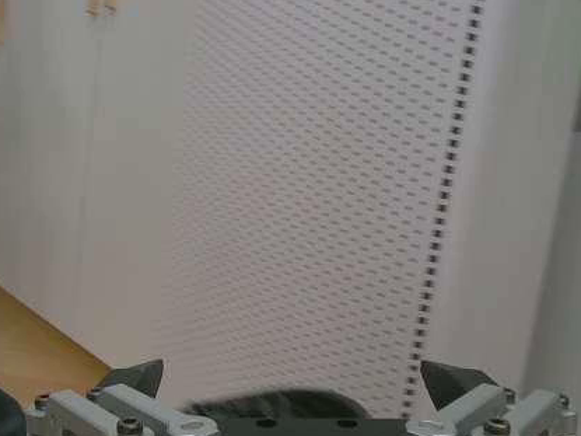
Prompt: Using depth, how far is the surface at (105, 262) from the surface at (178, 7)? Report lengths in metres.
Response: 0.557 meters

Prompt: please estimate depth for the surface at (178, 7)
Report lengths in metres.
Response: 1.040 meters

Prompt: Which of these two is further from the camera: the surface at (336, 167), the surface at (265, 41)?
Response: the surface at (265, 41)

Prompt: In this photo, does the surface at (186, 282) lie less than 1.6 meters from the point the shot was taken from? (Y/N)
Response: Y

Prompt: Quick one: depth of the surface at (387, 63)? Report lengths in metres.
Response: 0.654 meters

Prompt: Please report the distance between the lens and the surface at (158, 17). Report lengths in metres.
Response: 1.087 meters

